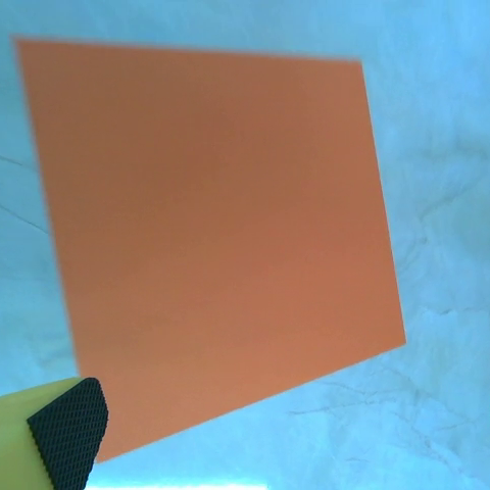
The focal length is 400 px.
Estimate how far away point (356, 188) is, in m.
0.255
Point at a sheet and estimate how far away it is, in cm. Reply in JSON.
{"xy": [210, 225], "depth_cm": 20.9}
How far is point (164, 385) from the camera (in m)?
0.194
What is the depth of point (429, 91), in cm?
29.1
